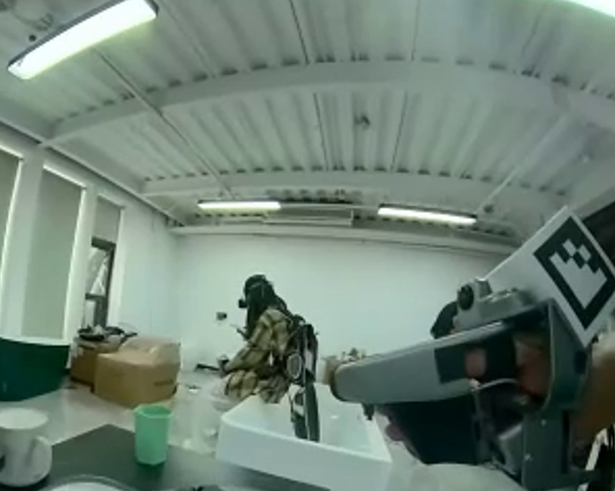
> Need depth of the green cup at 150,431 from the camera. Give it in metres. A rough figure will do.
roughly 0.4m
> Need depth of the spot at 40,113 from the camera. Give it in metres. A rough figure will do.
roughly 2.5m
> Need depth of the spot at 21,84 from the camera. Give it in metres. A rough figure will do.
roughly 2.0m
